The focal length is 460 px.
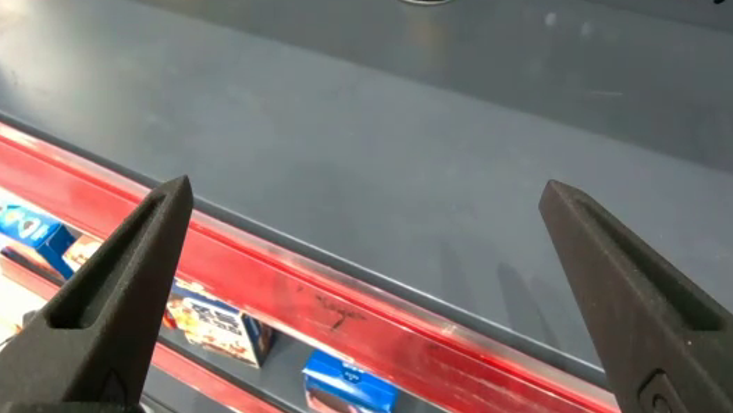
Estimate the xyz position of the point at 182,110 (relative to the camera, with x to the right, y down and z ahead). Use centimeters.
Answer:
(-10.0, -5.2, 24.0)

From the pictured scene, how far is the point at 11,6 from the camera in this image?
0.301m

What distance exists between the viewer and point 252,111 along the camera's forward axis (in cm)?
24.0

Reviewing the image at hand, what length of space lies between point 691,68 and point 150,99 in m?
0.303

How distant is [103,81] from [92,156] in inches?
2.36

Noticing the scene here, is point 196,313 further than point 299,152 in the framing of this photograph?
Yes

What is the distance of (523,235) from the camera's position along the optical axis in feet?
0.646

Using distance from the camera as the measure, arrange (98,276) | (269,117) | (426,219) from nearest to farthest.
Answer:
(98,276), (426,219), (269,117)

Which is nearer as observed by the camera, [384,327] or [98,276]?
[98,276]

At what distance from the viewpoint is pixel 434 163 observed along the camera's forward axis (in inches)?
8.66

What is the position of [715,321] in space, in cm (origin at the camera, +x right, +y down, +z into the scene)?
(5.9, 2.0, 8.1)

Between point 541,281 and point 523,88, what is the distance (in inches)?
4.64

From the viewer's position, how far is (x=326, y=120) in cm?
23.6

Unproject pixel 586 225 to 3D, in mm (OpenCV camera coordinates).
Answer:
(49, 4, 105)

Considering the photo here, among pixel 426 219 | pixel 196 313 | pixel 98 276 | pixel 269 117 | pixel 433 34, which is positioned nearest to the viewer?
pixel 98 276

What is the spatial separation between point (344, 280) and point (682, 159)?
0.172 m

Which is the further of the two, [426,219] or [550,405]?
[426,219]

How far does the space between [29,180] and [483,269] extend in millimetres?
238

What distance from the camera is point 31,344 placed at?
67 mm

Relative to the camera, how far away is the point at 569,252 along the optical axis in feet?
0.368

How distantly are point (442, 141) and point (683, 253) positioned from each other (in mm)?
111

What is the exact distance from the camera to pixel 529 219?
0.202 meters

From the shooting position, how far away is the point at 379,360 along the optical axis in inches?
7.30
